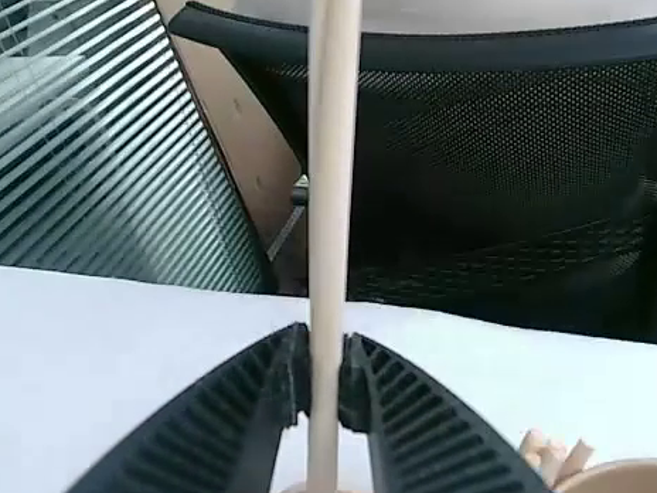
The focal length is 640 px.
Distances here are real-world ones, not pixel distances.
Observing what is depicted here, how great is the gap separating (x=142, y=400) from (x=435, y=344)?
211 millimetres

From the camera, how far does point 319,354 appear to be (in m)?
0.133

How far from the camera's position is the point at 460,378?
1.389ft

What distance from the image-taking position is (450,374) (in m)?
0.427

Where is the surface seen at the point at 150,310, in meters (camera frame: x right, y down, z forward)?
(-0.145, 0.053, 0.528)

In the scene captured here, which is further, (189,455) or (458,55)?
(458,55)

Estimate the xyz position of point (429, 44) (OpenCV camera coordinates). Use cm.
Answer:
(7.3, -14.5, 45.8)

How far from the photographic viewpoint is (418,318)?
469 mm

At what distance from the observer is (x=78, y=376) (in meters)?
0.489

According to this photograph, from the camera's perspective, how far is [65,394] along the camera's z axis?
0.479 m

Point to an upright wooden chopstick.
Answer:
[327,172]

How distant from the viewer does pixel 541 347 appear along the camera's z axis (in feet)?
1.409

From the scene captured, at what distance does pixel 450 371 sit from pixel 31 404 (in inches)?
12.00

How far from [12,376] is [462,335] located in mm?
344

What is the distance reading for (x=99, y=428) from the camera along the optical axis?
449mm

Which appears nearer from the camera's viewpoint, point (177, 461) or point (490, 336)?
point (177, 461)

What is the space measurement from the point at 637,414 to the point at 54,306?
45.5 centimetres
